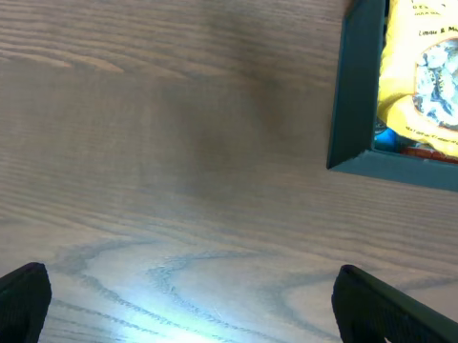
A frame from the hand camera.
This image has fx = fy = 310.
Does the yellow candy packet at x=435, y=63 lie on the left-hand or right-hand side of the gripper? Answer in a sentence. Horizontally, the yellow candy packet at x=435, y=63 is offset from the gripper to the right.
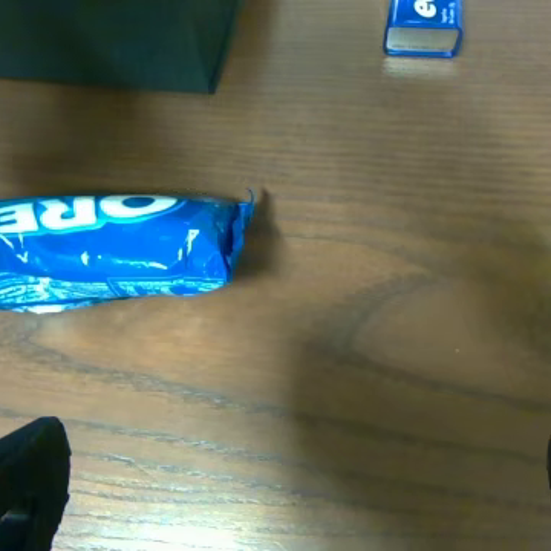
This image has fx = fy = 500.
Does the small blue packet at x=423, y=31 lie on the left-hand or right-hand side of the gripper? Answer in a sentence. Horizontally, the small blue packet at x=423, y=31 is offset from the gripper to the right.
